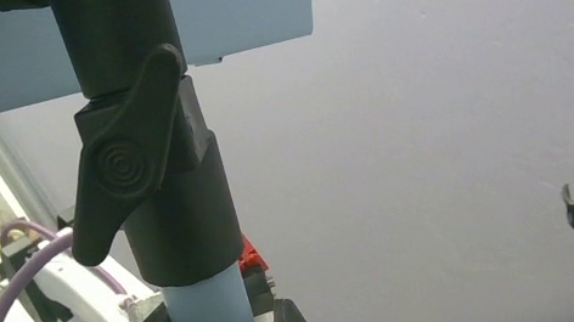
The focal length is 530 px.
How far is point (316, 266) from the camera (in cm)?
74.0
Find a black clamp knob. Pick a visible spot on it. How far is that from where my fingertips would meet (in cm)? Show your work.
Where the fingertips would meet: at (231, 307), depth ≈ 14.9 cm
Black clamp knob: at (125, 151), depth ≈ 9.6 cm
Forward = object depth − fingertip depth = 9.6 − 14.9 = -5.3 cm
Right of the fingertips ≈ -1.7 cm
Down from the fingertips ≈ -3.5 cm
Distance = √(forward² + right² + down²) = √((-5.3)² + (-1.7)² + (-3.5)²) = 6.6 cm
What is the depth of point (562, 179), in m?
0.612
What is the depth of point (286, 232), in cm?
73.1
